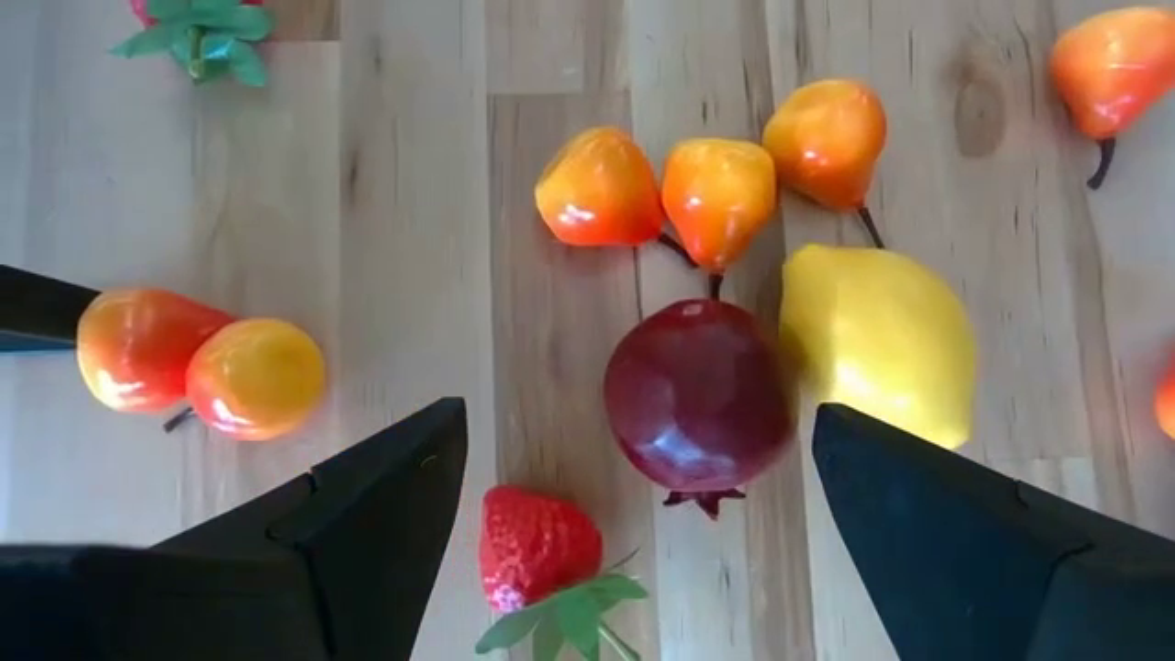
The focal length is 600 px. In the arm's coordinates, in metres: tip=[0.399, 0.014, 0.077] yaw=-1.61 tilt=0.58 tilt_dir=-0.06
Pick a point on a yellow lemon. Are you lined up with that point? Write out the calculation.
Yellow lemon: pixel (880, 340)
Spot straight below the gripper: (634, 445)
Gap right in the image ~ 0.058 m
Gap up in the image ~ 0.024 m
Image right, in the arm's axes = (cos(yaw), sin(yaw)) = (cos(-1.61), sin(-1.61)) = (-0.039, -0.999)
Image up, in the arm's axes = (-sin(yaw), cos(yaw)) = (0.999, -0.039)
Move = gap right * image right + gap up * image up = 0.058 * (-0.039, -0.999) + 0.024 * (0.999, -0.039) = (0.022, -0.059) m
New position = tip + move = (0.399, 0.014) + (0.022, -0.059) = (0.421, -0.045) m
Distance to move = sqrt(0.022**2 + (-0.059)**2) = 0.063 m
Lined up (within 0.02 m)? 0.063 >= 0.02, so no
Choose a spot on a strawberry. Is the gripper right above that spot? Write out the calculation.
Strawberry: pixel (537, 549)
Spot straight below the gripper: (634, 445)
Gap right in the image ~ -0.023 m
Gap up in the image ~ -0.024 m
Image right, in the arm's axes = (cos(yaw), sin(yaw)) = (cos(-1.61), sin(-1.61)) = (-0.039, -0.999)
Image up, in the arm's axes = (-sin(yaw), cos(yaw)) = (0.999, -0.039)
Move = gap right * image right + gap up * image up = -0.023 * (-0.039, -0.999) + (-0.024) * (0.999, -0.039) = (-0.023, 0.024) m
New position = tip + move = (0.399, 0.014) + (-0.023, 0.024) = (0.376, 0.038) m
Distance to move = sqrt((-0.023)**2 + 0.024**2) = 0.033 m
Lined up (within 0.02 m)? 0.033 >= 0.02, so no
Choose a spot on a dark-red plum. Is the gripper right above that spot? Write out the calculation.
Dark-red plum: pixel (698, 399)
Spot straight below the gripper: (634, 445)
Gap right in the image ~ 0.014 m
Gap up in the image ~ 0.011 m
Image right, in the arm's axes = (cos(yaw), sin(yaw)) = (cos(-1.61), sin(-1.61)) = (-0.039, -0.999)
Image up, in the arm's axes = (-sin(yaw), cos(yaw)) = (0.999, -0.039)
Move = gap right * image right + gap up * image up = 0.014 * (-0.039, -0.999) + 0.011 * (0.999, -0.039) = (0.010, -0.014) m
New position = tip + move = (0.399, 0.014) + (0.010, -0.014) = (0.409, 0.000) m
Distance to move = sqrt(0.010**2 + (-0.014)**2) = 0.017 m
Lined up (within 0.02 m)? 0.017 < 0.02, so yes
